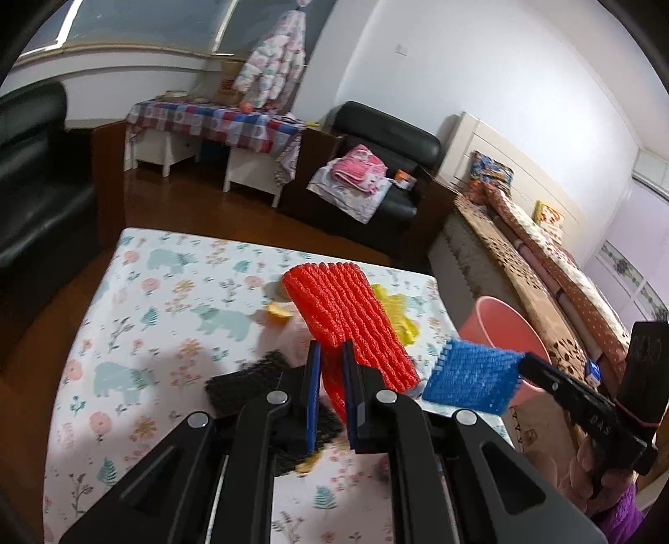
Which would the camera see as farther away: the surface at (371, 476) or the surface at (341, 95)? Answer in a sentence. I think the surface at (341, 95).
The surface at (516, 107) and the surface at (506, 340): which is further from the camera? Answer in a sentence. The surface at (516, 107), it's more distant.
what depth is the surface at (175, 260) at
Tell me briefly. About 0.28 m.
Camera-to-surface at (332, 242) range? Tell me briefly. Approximately 1.43 m.
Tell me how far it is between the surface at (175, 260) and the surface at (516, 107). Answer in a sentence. That's roughly 2.46 m.
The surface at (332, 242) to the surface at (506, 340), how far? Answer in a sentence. They're about 1.11 m apart.
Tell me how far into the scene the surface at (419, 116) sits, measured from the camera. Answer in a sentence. It's 1.60 m away.
